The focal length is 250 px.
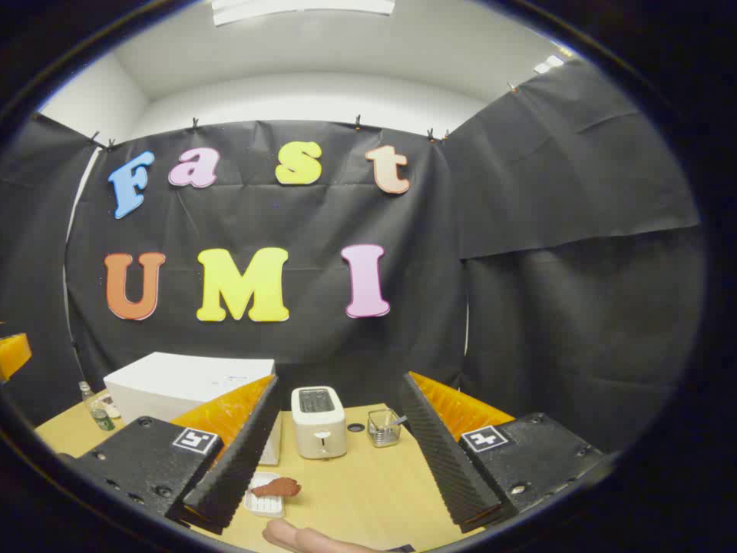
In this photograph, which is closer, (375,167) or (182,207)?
(182,207)

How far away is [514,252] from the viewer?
74.5 cm

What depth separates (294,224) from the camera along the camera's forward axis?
87.1 cm

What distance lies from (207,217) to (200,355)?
1.977ft

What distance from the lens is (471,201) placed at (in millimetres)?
925

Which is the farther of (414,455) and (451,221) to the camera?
(451,221)

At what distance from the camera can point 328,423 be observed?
0.45 metres

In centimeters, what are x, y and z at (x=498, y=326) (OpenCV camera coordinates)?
(48.3, 20.0, 79.9)

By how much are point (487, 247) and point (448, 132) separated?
0.78 m

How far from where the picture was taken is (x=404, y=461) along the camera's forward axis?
451 millimetres

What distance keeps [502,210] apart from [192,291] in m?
1.19

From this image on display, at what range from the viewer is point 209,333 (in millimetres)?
742

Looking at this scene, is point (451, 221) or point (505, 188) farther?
point (451, 221)

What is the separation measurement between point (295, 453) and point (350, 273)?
2.272 feet

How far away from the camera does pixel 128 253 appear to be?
0.63 metres

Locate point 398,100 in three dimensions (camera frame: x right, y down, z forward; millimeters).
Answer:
(232, -1186, 1112)

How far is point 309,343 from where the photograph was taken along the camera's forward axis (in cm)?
82.3
